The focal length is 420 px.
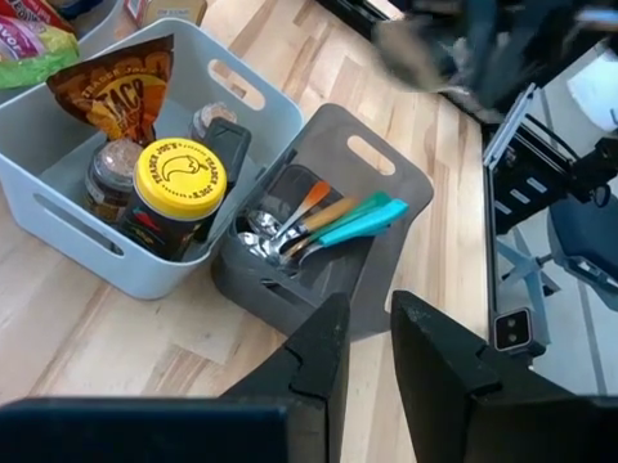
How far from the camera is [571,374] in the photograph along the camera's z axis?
1.84 metres

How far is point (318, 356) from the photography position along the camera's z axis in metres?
0.07

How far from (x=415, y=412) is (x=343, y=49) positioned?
60.2cm

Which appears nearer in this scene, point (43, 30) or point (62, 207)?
point (62, 207)

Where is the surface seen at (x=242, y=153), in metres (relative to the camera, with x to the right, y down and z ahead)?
(-0.046, -0.055, 0.298)

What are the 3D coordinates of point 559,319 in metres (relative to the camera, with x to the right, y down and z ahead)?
(1.253, 0.441, 2.001)

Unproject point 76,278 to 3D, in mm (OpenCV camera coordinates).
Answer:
(-153, 31, 282)

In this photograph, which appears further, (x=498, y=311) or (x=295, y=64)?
(x=295, y=64)

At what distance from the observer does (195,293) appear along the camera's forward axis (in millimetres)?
316

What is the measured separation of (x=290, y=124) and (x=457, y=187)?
31.3 cm

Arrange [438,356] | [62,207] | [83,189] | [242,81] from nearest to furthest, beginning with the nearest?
1. [438,356]
2. [62,207]
3. [83,189]
4. [242,81]

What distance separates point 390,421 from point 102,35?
38.7cm

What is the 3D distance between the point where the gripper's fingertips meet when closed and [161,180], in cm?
15.7

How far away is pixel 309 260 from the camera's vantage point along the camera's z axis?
0.36 metres

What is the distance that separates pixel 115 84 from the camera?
26.9 centimetres

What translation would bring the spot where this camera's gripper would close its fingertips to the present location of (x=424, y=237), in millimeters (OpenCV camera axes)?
(120, -13, 378)

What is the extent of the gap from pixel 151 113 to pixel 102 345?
0.528ft

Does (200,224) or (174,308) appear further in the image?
(174,308)

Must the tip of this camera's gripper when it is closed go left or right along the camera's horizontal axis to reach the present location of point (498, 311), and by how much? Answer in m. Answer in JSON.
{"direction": "right", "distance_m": 0.208}

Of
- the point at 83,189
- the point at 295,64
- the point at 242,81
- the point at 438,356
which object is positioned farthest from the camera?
the point at 295,64

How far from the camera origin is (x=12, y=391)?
0.24 metres

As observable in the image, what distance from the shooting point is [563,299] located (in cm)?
211.0

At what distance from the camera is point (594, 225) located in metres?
1.54

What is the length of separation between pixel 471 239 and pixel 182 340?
1.281 ft

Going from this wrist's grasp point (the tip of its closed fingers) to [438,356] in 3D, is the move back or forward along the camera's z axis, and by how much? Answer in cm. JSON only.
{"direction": "back", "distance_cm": 3.9}

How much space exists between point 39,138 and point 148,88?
7.7cm

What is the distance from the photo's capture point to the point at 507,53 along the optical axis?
10.16 inches
